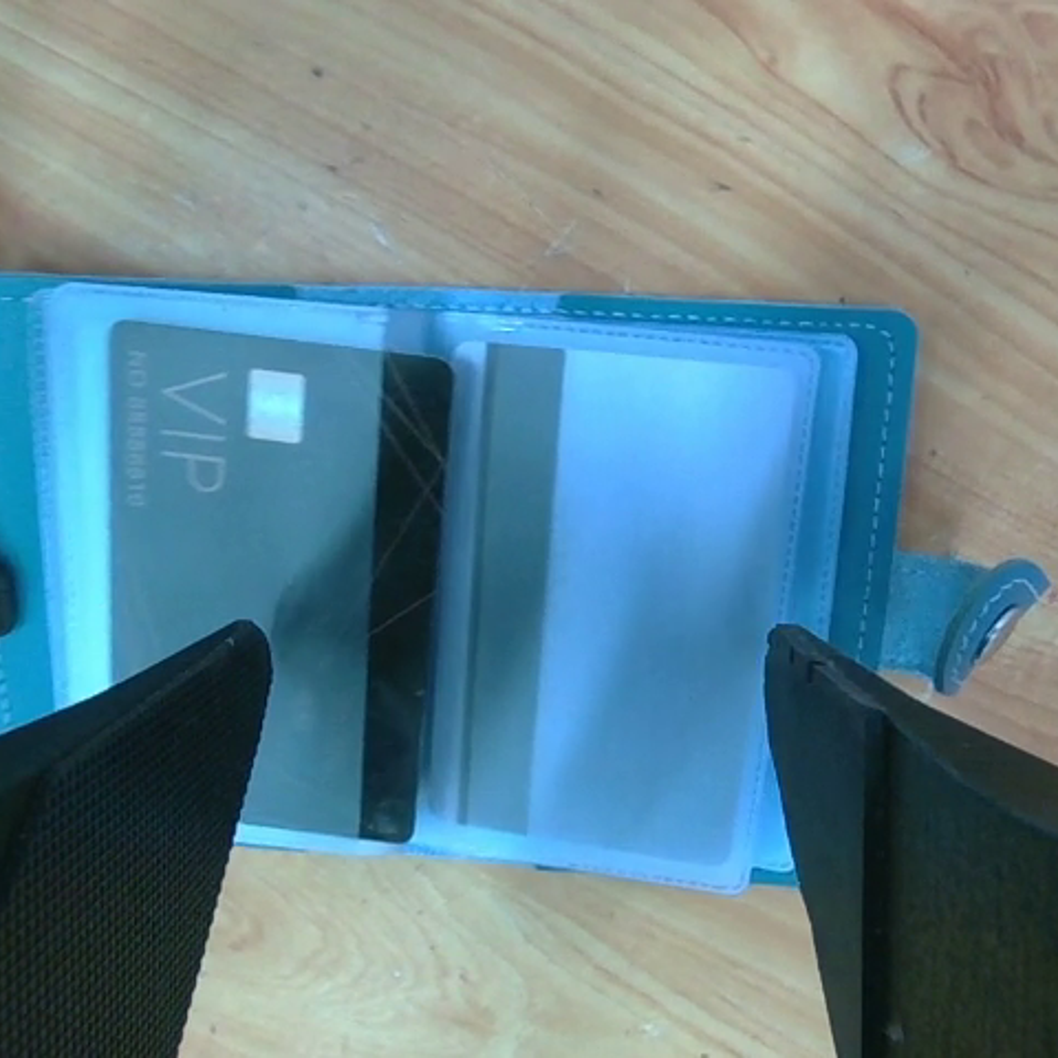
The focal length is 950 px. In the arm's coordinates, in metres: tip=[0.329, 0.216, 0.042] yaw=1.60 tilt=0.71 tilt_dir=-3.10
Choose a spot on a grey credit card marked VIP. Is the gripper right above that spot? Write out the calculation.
Grey credit card marked VIP: at (278, 435)
Where the gripper would land: (517, 637)
Offset right in the image: about -0.037 m
Offset up in the image: about 0.033 m
Image right, in the arm's axes = (cos(yaw), sin(yaw)) = (cos(1.60), sin(1.60)) = (-0.029, 1.000)
Image up, in the arm's axes = (-sin(yaw), cos(yaw)) = (-1.000, -0.029)
Move = offset right * image right + offset up * image up = -0.037 * (-0.029, 1.000) + 0.033 * (-1.000, -0.029) = (-0.032, -0.038) m
New position = tip + move = (0.329, 0.216) + (-0.032, -0.038) = (0.297, 0.178) m
Length of the move = sqrt((-0.032)^2 + (-0.038)^2) = 0.050 m
Lined up (within 0.02 m)? 0.050 >= 0.02, so no
